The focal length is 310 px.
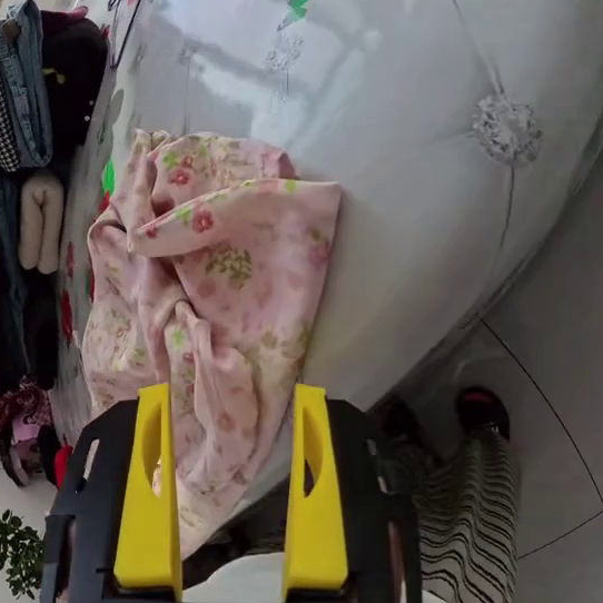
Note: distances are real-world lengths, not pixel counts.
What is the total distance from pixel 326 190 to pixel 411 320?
0.242ft

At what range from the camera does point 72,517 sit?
47 mm

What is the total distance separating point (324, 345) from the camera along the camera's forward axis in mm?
173

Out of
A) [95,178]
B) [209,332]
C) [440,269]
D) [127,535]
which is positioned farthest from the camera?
[95,178]

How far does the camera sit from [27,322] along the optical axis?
26.11 inches

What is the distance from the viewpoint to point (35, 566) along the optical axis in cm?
51.6

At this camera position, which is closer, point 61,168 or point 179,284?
point 179,284

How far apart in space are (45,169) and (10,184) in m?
0.08

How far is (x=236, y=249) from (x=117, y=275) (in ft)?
0.48

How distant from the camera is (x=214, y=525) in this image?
0.26 m

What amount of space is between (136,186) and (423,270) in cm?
21.4

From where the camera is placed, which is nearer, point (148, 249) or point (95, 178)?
point (148, 249)

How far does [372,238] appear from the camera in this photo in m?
0.15

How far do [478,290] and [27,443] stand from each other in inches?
63.33

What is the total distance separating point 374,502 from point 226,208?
5.55 inches

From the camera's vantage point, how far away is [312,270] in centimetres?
15.6

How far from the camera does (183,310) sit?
0.687ft

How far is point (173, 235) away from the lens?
17.3 centimetres

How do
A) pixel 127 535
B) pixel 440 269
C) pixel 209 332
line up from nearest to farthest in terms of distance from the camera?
pixel 127 535 → pixel 440 269 → pixel 209 332

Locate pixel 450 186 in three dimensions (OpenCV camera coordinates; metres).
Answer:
(0.066, -0.053, 0.134)

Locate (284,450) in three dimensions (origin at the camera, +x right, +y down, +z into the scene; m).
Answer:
(-0.009, 0.102, 0.201)

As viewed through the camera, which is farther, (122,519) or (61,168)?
(61,168)

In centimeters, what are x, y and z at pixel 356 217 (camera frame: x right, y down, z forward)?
(2.7, -4.1, 15.6)
